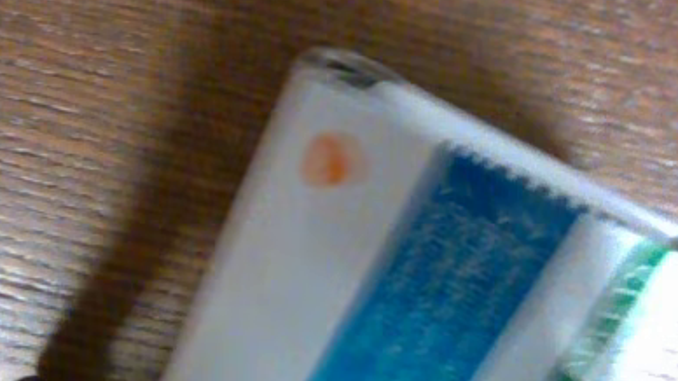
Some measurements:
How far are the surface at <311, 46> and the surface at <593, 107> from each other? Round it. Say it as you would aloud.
Four centimetres.

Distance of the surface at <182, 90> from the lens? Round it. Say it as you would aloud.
Eight centimetres.

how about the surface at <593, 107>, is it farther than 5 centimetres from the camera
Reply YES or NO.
YES.

